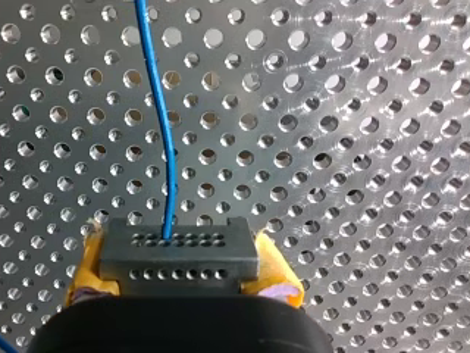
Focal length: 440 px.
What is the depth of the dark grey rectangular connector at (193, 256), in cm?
11.3
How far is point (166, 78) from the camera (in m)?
0.225
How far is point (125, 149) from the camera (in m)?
0.241
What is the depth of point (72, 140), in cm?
24.1
